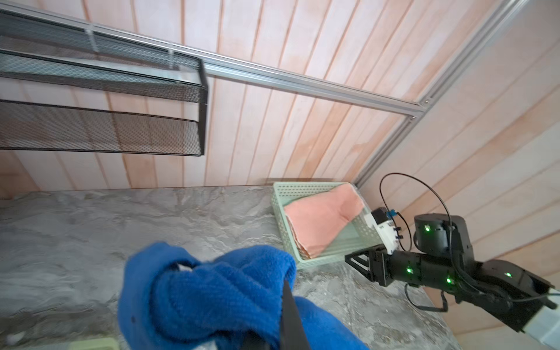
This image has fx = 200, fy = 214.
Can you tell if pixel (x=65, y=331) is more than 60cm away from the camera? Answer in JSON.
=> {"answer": false}
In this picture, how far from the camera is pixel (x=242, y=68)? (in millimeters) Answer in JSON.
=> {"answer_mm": 410}
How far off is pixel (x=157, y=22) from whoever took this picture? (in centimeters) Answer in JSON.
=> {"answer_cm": 34.8}
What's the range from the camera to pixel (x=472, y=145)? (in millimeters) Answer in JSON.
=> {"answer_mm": 598}
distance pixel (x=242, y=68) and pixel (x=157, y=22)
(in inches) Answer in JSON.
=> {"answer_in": 6.3}
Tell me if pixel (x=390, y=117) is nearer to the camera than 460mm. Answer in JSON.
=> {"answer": false}
